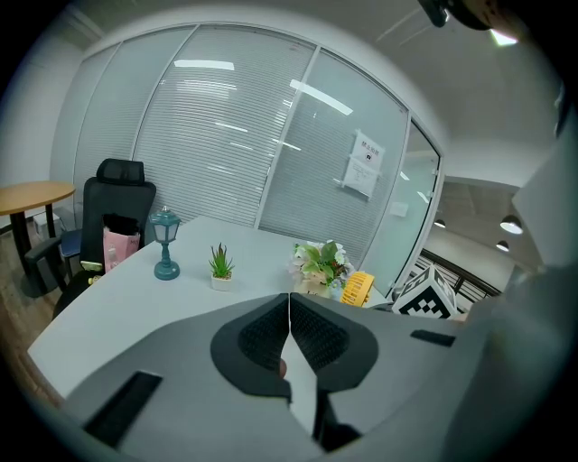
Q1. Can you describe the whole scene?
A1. A gripper with dark fingers is held over a white table in an office-like room. A teal lantern, a small potted plant and a bunch of flowers are on the table, with a black chair and a round wooden table off to the left. Behind them are glass partitions with blinds and a paper notice.

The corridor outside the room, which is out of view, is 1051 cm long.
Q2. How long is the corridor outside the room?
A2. The corridor outside the room is 1051 cm long.

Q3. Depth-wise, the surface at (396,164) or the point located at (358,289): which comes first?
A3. the point located at (358,289)

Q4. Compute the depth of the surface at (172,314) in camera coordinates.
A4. 21.0 cm

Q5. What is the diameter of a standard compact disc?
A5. A standard compact disc is 12 centimetres in diameter.

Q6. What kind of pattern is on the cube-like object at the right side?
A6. A black and white checkered marker pattern.

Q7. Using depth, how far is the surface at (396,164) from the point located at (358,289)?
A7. 146.3 cm

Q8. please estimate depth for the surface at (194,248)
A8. 47.0 cm

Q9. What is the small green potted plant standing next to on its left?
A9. The small potted plant is standing next to a teal lantern.

